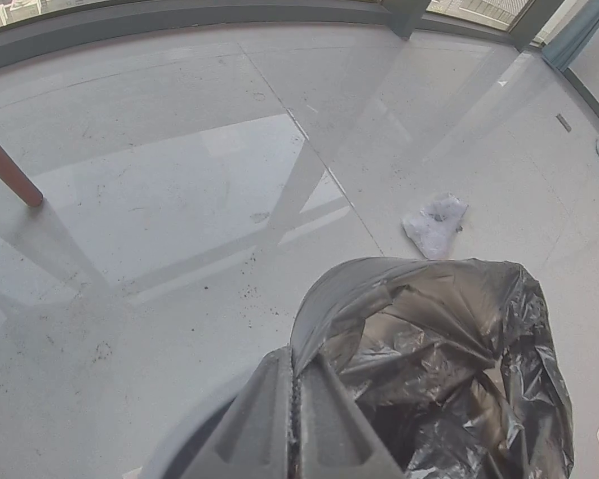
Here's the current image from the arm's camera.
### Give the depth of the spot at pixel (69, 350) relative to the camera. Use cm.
29.3 cm

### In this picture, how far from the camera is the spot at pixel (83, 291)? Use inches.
12.8 in

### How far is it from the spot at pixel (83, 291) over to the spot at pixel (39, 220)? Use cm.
13.1 cm

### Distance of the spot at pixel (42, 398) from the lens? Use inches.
10.2 in

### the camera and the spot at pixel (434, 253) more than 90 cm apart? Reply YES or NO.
NO

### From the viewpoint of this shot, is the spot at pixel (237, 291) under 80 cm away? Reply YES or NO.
YES

